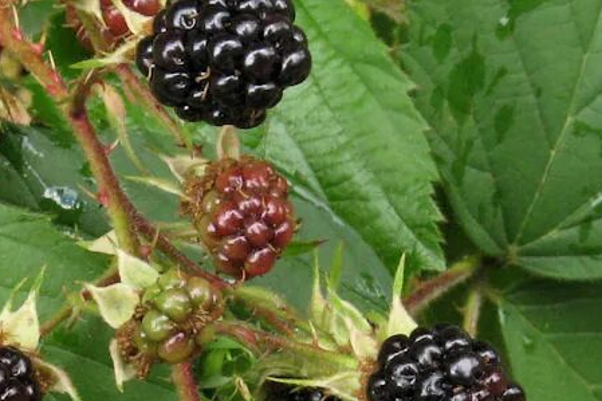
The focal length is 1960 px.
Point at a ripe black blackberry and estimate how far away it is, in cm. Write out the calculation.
Location: (224, 51)
Endpoints: (136, 61), (306, 43)
Size in the image = sqrt((306 - 136)^2 + (61 - 43)^2) = 171 px
Physical size ≈ 1.7 cm
Distance = focal length * physical size / size in the image = 1960 * 1.7 / 171 = 19.5 cm
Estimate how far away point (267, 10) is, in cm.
20.1
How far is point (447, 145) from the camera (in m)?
0.281
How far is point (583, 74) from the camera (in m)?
0.274
